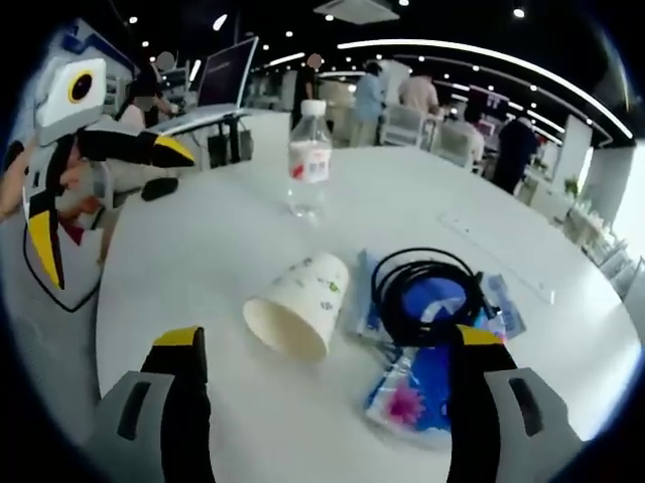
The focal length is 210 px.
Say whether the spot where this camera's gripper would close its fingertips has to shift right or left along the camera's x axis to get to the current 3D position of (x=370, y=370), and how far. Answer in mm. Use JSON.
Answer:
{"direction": "right", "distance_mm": 25}

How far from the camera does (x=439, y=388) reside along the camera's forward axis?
108 mm

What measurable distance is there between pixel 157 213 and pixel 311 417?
402 mm

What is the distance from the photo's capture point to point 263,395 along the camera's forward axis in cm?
12.7

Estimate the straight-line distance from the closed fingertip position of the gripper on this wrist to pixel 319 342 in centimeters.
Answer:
2.1

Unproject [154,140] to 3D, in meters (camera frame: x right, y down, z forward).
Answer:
(-0.155, -0.088, 0.130)

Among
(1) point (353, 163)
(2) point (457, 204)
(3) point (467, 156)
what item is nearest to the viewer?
(2) point (457, 204)

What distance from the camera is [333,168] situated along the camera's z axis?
522 millimetres

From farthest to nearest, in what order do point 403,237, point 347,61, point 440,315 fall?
point 347,61
point 403,237
point 440,315

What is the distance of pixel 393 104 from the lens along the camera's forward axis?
211.4cm

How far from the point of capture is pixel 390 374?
0.139m

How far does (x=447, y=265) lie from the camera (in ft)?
0.653

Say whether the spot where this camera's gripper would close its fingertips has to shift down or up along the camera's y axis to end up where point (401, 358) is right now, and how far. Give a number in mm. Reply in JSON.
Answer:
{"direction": "down", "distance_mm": 45}

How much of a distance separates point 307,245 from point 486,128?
3134 mm

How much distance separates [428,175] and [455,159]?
1788 millimetres

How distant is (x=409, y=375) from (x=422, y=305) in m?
0.081

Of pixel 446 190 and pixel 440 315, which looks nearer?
pixel 440 315

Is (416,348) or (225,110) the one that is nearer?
(416,348)

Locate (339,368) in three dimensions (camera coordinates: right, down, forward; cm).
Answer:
(1.0, 10.9, 15.3)

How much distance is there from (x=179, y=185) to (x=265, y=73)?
5.393m

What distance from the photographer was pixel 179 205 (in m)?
0.332

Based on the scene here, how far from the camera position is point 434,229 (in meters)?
0.336

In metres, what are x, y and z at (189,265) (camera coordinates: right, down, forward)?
(-0.170, 0.034, 0.225)

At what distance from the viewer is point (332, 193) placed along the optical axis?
1.329 ft

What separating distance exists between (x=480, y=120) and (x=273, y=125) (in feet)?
7.412

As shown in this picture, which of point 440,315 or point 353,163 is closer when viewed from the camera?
point 440,315

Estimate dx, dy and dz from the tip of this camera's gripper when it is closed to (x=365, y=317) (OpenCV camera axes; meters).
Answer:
(0.023, 0.016, 0.053)
